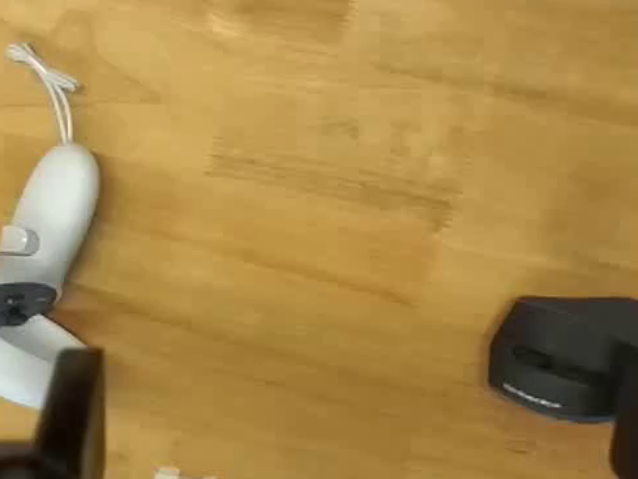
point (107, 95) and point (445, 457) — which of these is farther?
point (445, 457)

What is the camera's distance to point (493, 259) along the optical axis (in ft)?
1.796

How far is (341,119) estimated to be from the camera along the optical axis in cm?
52.2

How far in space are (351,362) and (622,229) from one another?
6.39 inches

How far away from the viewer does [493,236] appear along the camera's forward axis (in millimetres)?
544

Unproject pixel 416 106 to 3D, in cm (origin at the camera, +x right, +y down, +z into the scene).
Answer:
(5.0, -7.0, 52.3)

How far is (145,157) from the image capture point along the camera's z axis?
1.707ft

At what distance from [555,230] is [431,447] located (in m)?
0.144

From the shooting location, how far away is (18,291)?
486mm

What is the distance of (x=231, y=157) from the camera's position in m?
0.523

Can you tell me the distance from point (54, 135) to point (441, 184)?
0.698 feet

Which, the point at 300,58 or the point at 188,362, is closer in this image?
the point at 300,58

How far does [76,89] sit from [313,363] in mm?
205

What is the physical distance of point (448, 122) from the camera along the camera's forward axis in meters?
0.526

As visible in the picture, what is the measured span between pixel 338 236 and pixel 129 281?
4.74 inches

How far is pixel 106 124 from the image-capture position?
0.514 metres

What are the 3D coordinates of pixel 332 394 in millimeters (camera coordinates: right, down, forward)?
(7, 91, 563)

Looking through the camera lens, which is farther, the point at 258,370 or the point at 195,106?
the point at 258,370

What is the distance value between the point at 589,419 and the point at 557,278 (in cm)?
7.8

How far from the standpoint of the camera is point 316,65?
51.4 centimetres

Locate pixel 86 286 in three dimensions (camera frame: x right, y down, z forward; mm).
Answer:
(-133, 27, 537)
